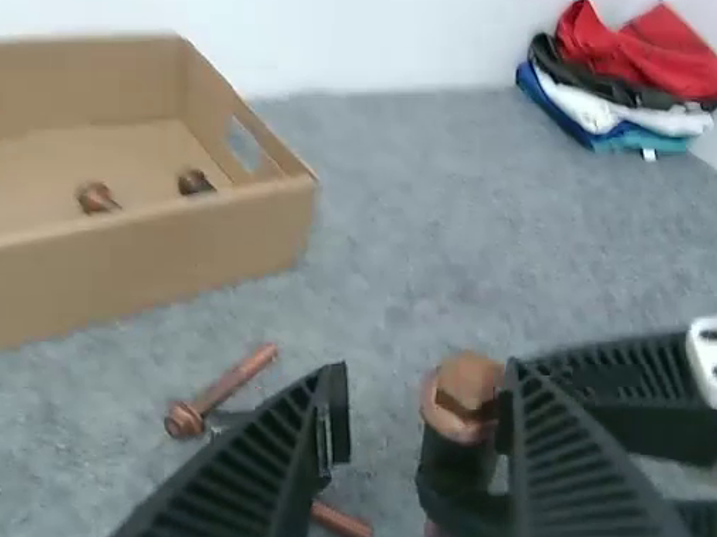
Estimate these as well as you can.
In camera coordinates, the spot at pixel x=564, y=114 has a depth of 65 centimeters.
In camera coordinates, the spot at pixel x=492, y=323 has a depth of 42 centimeters.
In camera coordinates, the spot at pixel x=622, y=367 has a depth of 15 centimeters.
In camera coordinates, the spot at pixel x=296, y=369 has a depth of 36 centimeters.
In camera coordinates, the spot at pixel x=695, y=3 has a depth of 68 centimeters.
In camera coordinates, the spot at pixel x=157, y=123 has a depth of 50 centimeters.
